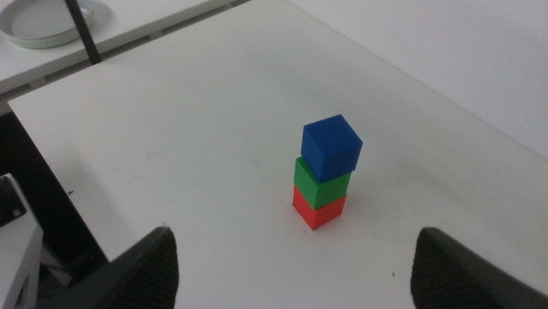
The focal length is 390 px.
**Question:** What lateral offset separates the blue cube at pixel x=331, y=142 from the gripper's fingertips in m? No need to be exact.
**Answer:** 0.06 right

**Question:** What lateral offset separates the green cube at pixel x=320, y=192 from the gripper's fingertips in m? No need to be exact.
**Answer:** 0.05 right

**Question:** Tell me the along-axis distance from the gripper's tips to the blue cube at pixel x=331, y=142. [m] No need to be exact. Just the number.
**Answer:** 0.30

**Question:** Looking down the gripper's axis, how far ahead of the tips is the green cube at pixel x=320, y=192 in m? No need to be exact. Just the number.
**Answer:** 0.32

